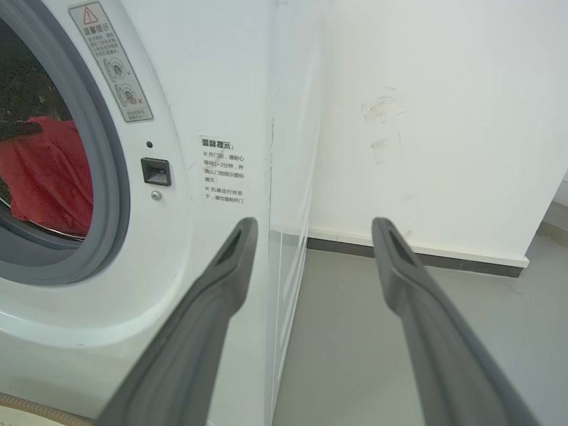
Estimate the real-world distance between the point at column 165, row 297 and the white wall @ column 454, row 118. Tell me briefly.
Answer: Roughly 29.9 inches in a straight line.
What depth would a depth sensor at the camera report for the white wall @ column 454, row 118? Tell me briefly.
Answer: Estimated at 27.9 inches.
For this photo, is the point at column 497, row 70 or the point at column 147, row 210 closer to the camera? Tell me briefly.
Answer: The point at column 147, row 210 is closer.
Any idea how far the point at column 371, row 385 is from the point at column 351, row 238? Tell me briefly.
Answer: Estimated: 17.6 inches.
distance camera the point at column 551, row 227
Tell me briefly.
Answer: Approximately 42.6 inches.
